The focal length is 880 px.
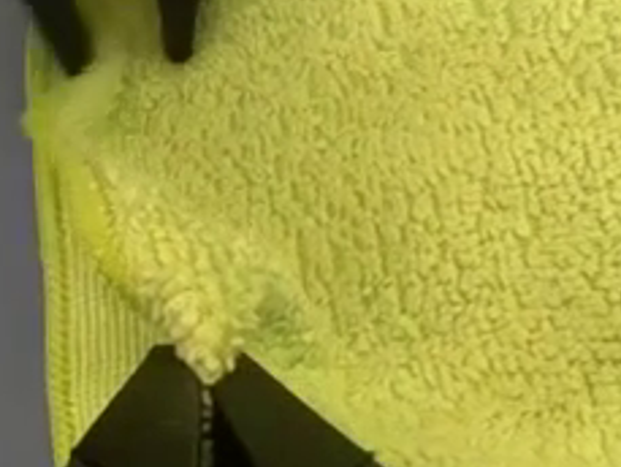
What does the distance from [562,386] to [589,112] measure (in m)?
0.04

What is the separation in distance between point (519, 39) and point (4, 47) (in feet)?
0.37

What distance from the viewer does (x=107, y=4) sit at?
0.18 m

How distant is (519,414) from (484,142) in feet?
0.15

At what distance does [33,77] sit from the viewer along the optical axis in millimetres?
182

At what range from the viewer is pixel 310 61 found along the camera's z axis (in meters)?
0.17

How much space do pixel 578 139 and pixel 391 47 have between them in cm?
3.6

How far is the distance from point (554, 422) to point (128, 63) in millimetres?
101

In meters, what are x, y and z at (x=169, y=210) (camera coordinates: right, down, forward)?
(-0.026, -0.004, 0.160)

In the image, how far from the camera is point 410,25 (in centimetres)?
16.8

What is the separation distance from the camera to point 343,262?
6.13 inches

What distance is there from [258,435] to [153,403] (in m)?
0.01

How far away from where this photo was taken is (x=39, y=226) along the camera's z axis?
17.2 cm

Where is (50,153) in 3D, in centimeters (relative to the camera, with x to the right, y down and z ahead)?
(-5.3, -1.7, 17.4)

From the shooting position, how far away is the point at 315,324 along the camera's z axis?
15.1cm

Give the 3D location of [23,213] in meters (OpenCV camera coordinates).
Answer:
(-0.061, -0.004, 0.178)

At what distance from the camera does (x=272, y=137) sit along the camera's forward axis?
16.6 cm

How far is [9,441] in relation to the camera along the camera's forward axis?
0.525ft
